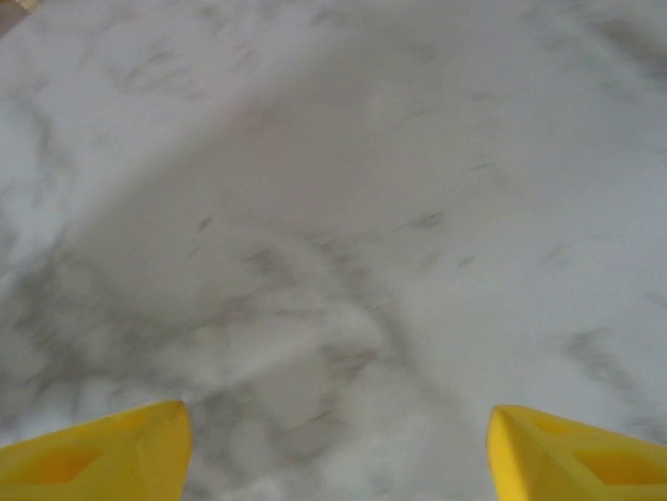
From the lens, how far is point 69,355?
22.6 cm

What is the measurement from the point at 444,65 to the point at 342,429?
19.0cm

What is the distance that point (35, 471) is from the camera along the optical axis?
68 mm

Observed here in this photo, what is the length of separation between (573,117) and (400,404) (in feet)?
0.522

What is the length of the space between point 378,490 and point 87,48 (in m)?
0.314

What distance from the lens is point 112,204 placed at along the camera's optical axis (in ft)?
0.811

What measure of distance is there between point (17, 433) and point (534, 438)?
0.253m

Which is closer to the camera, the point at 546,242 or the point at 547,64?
the point at 546,242

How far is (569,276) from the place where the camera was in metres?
0.188

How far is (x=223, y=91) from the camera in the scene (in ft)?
0.832

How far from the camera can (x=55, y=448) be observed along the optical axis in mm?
70

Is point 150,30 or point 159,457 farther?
point 150,30

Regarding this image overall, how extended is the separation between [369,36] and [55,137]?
201 mm

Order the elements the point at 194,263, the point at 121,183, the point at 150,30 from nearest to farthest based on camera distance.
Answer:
the point at 194,263 < the point at 121,183 < the point at 150,30

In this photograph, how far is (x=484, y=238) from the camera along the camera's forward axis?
0.657 ft

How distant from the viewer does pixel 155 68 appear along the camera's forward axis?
10.60 inches

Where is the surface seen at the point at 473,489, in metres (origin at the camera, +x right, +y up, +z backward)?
(0.057, -0.097, -0.173)

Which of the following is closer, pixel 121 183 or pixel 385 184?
pixel 385 184

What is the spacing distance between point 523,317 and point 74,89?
296mm

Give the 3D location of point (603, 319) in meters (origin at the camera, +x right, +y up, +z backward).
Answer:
(0.115, -0.029, -0.181)

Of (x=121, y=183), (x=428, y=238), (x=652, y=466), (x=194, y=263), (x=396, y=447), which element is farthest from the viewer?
(x=121, y=183)

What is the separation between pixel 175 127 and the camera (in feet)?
0.832

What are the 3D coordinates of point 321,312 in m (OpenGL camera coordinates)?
(-0.005, -0.029, -0.206)
